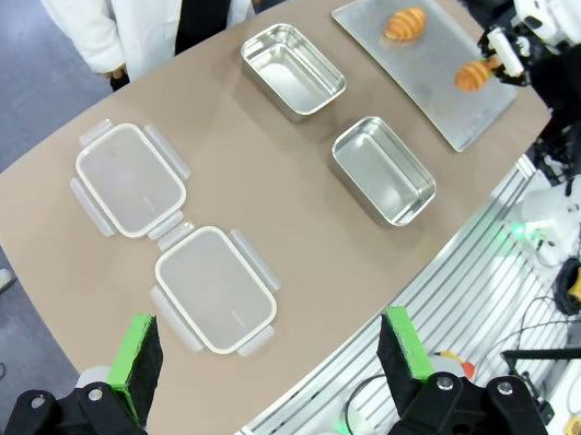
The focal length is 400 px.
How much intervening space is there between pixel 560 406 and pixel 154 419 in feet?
2.921

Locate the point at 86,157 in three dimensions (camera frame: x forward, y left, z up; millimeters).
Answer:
(581, 329, 97)

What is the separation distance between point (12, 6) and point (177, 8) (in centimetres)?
171.8

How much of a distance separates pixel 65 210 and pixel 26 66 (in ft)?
4.576

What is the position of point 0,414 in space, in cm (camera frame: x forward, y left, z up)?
(107.2, 107.3, -75.4)

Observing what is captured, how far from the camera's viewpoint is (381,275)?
0.676 meters

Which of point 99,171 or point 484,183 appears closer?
point 99,171

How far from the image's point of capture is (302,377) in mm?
593

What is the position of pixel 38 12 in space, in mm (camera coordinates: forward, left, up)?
(1525, 1250, 1043)

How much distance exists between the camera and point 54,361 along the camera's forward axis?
47.40 inches

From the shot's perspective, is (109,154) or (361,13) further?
(361,13)

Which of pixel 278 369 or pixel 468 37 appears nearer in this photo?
pixel 278 369

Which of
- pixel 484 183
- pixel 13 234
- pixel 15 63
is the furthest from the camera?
pixel 15 63

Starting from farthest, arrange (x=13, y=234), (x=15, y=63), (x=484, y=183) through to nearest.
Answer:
(x=15, y=63) → (x=484, y=183) → (x=13, y=234)

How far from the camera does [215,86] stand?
2.241 ft

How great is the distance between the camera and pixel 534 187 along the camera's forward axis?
88.3cm

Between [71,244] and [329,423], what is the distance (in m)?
0.538

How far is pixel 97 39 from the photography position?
57.8cm

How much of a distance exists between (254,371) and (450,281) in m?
0.434

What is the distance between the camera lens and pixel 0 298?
1.202 m

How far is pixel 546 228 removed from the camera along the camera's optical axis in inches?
30.17

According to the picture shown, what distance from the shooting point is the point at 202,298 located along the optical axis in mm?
587

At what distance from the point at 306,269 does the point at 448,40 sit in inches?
26.09
